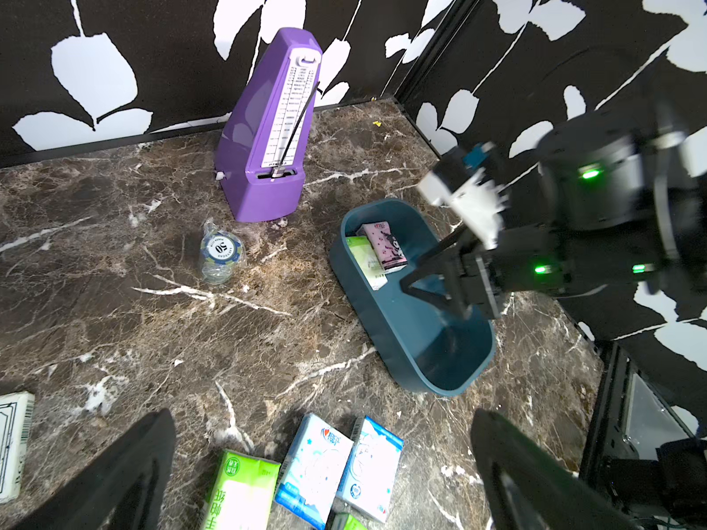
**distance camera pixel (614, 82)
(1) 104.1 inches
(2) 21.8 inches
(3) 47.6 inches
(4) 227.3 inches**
2

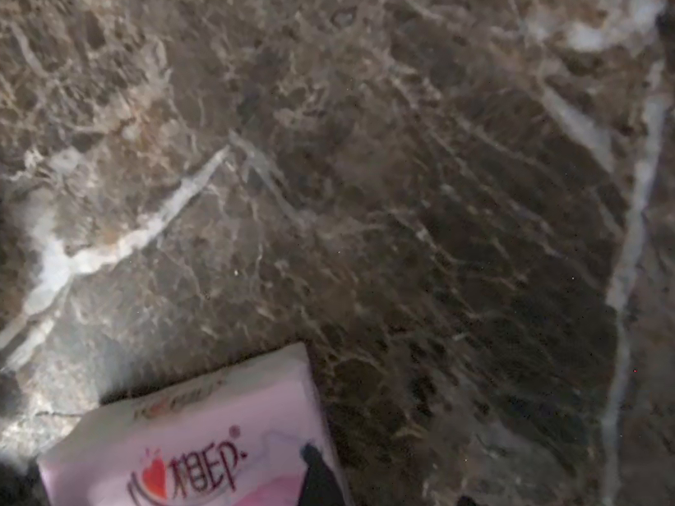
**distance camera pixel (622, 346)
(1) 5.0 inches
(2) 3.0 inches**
1

